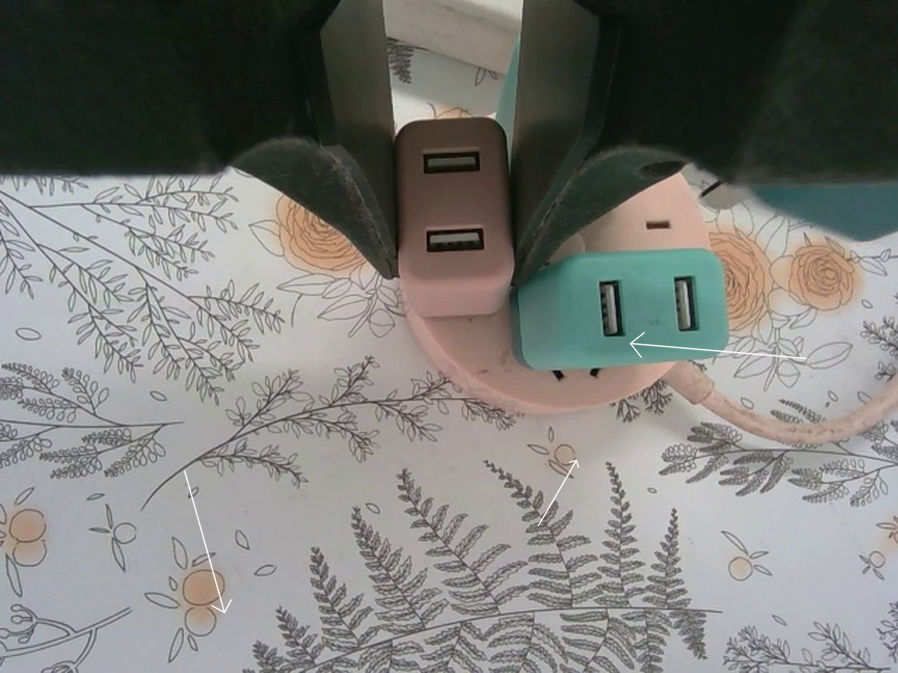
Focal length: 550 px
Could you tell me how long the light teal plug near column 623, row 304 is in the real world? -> roughly 5.0 cm
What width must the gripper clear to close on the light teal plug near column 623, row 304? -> roughly 2.5 cm
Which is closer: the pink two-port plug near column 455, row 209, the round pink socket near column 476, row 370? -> the pink two-port plug
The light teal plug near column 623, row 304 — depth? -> roughly 12.3 cm
